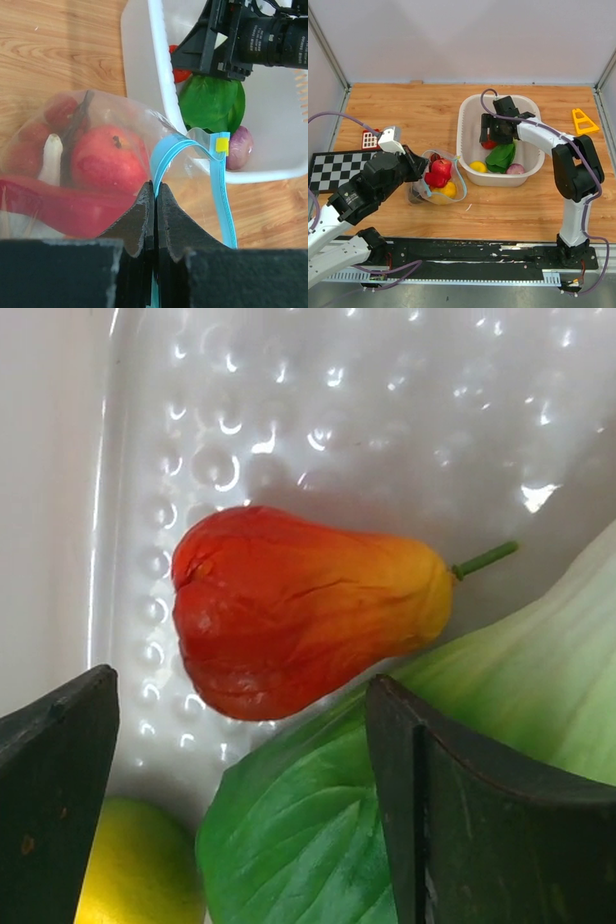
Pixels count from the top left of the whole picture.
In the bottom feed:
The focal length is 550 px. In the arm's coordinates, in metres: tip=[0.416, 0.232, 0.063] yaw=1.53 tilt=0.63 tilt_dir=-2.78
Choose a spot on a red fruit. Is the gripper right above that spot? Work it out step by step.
Red fruit: pixel (301, 609)
Spot straight below the gripper: (240, 679)
Gap right in the image ~ 0.018 m
Gap up in the image ~ 0.022 m
Image right, in the arm's axes = (cos(yaw), sin(yaw)) = (cos(1.53), sin(1.53)) = (0.041, 0.999)
Image up, in the arm's axes = (-sin(yaw), cos(yaw)) = (-0.999, 0.041)
Move = gap right * image right + gap up * image up = 0.018 * (0.041, 0.999) + 0.022 * (-0.999, 0.041) = (-0.021, 0.019) m
New position = tip + move = (0.416, 0.232) + (-0.021, 0.019) = (0.395, 0.251) m
Length of the move = sqrt((-0.021)**2 + 0.019**2) = 0.028 m
Lined up (within 0.02 m)? 0.028 >= 0.02, so no
